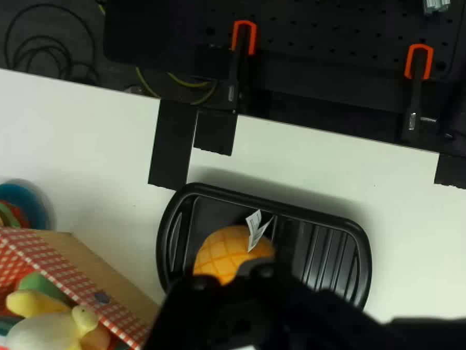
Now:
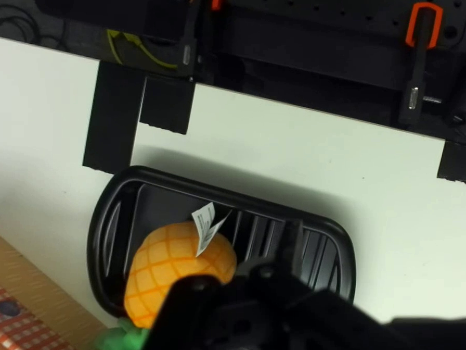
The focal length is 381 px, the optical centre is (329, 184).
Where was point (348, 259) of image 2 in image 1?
[365, 253]
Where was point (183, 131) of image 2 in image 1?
[228, 153]
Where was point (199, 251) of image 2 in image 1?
[250, 247]
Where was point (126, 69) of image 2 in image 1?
[181, 105]
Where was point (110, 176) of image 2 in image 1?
[173, 191]
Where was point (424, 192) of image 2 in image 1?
[425, 196]
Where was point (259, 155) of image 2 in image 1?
[290, 170]
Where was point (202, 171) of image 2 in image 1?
[245, 185]
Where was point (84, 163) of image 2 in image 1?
[149, 182]
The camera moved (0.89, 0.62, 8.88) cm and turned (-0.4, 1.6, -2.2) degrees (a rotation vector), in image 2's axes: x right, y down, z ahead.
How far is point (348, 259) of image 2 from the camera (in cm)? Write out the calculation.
Match in image 1: (365, 253)
Lens distortion: small
With the camera's turn undone = (365, 253) rotated by (0.4, -1.6, 2.2) degrees = (352, 251)
Disparity in y = 251 − 259 = -8 px, too small to triangulate
Estimated depth ≈ 34.1 cm
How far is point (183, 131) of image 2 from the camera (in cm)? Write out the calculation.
Match in image 1: (228, 153)
Lens distortion: small
With the camera's turn undone = (228, 153) rotated by (0.4, -1.6, 2.2) degrees = (218, 146)
Disparity in x = 218 − 183 = 35 px
Pixels from centre = 218 − 329 = -111 px
Depth = (focal length × move right − pixels from centre × move ahead) / disparity = (381 × 0.89 − (-111) × 8.88) / 35 = (339.09 − (-985.68)) / 35 = 1324.77 / 35 = 37.9 cm
